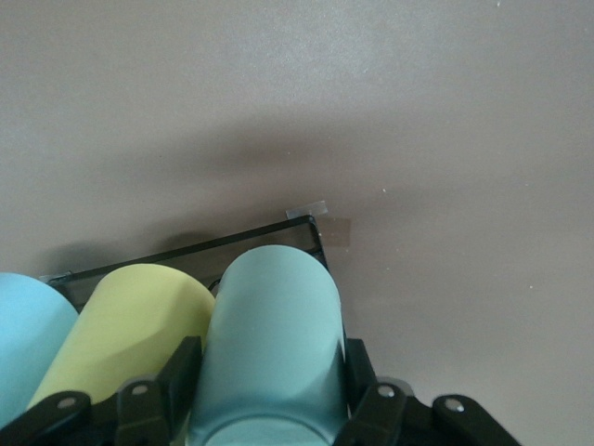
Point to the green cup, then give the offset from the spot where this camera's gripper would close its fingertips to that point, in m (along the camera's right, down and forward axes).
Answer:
(270, 339), offset (0.001, -0.019, -0.037)

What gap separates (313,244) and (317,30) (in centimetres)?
14.7

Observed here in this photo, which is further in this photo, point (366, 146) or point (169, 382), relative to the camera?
point (366, 146)

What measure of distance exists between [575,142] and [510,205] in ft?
0.197

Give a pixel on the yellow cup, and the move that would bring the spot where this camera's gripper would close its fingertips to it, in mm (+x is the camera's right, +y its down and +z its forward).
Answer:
[131, 325], offset (-64, -14, -4)

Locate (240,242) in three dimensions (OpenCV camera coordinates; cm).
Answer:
(-4.4, 1.3, 27.4)

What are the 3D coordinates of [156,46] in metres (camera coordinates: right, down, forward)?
(-0.092, -0.115, 0.230)

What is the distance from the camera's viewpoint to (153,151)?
25.2cm

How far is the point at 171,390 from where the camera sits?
11.9 cm

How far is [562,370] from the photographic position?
12.53 inches

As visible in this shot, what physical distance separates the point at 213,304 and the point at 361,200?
0.131 metres

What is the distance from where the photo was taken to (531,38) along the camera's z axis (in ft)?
0.752

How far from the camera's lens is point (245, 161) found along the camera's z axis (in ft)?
0.836

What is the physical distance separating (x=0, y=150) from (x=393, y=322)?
324mm

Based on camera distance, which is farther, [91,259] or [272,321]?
[91,259]

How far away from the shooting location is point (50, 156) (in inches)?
9.95

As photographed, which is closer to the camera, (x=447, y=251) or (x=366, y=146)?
(x=366, y=146)

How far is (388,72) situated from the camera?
0.236 metres

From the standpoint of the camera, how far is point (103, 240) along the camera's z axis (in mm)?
274
